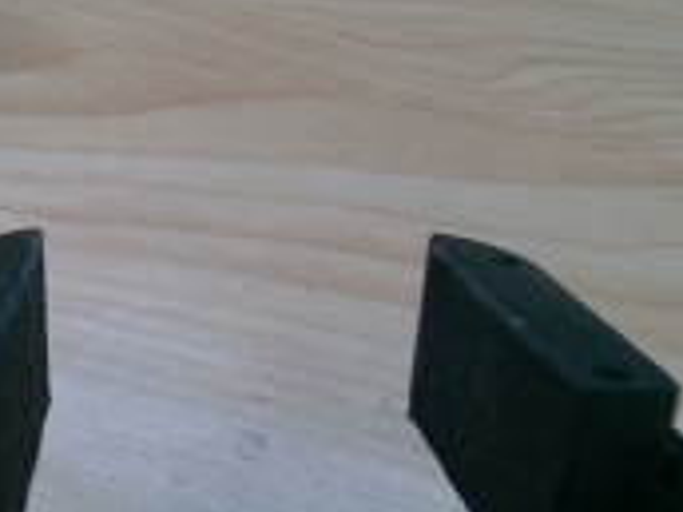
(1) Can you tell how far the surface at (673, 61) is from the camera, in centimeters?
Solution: About 22.2 cm.
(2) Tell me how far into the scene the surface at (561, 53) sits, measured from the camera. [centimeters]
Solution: It's 22.0 cm away.
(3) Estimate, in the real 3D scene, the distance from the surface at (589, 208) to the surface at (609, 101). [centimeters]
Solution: About 3.5 cm.
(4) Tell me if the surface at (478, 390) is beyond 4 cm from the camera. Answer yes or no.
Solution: Yes.
